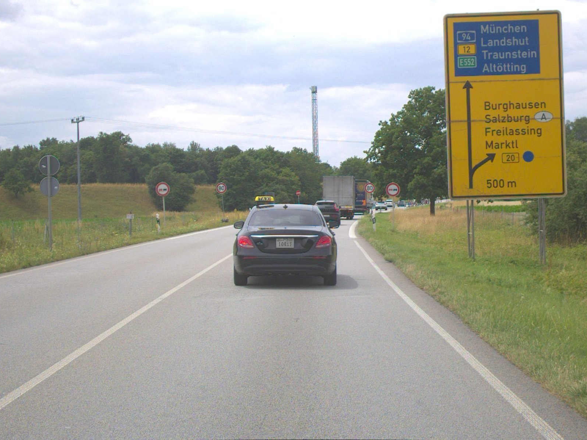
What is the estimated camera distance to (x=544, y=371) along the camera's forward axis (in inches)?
424

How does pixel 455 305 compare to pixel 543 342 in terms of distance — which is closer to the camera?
pixel 543 342

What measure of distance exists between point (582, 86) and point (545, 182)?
104 inches

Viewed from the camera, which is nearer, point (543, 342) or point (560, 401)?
point (560, 401)

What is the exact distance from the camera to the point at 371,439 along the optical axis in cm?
812

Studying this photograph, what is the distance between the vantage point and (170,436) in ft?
26.7

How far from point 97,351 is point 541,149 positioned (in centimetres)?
2106

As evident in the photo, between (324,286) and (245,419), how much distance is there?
13.8 metres

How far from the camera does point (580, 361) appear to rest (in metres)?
10.9

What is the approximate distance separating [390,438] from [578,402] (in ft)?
5.96

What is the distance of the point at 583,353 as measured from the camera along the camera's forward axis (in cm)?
1189

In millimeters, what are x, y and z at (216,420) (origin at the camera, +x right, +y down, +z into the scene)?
(-538, 1396, 8835)

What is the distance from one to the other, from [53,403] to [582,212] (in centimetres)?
3227

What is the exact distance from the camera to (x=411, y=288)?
21960mm

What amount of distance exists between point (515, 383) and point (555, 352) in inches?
42.0

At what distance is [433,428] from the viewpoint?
8637 mm

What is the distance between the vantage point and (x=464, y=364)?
39.3ft

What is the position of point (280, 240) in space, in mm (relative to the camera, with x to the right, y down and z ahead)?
(-216, 331, 20769)

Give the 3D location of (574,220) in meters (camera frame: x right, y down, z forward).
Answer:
(8.97, 0.03, 40.01)

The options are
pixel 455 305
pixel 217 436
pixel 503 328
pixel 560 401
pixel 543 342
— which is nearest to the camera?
pixel 217 436

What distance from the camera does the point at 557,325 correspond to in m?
14.5

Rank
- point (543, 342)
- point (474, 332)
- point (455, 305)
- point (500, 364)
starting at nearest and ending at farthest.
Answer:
point (500, 364) → point (543, 342) → point (474, 332) → point (455, 305)

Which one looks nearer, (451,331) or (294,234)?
(451,331)
